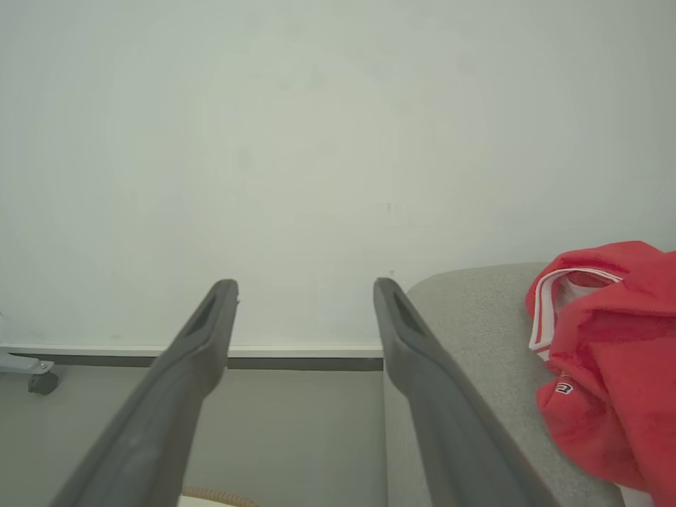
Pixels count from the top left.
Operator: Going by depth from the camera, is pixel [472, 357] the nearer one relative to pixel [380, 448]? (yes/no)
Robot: Yes.
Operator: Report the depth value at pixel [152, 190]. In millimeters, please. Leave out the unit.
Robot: 630
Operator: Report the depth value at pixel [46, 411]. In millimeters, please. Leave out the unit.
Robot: 748
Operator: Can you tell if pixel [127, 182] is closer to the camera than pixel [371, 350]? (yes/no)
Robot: Yes.
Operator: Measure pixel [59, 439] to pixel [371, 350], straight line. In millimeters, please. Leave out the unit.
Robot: 715
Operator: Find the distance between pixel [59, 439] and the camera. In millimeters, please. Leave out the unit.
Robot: 675
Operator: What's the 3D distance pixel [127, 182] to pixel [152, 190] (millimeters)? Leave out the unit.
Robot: 50
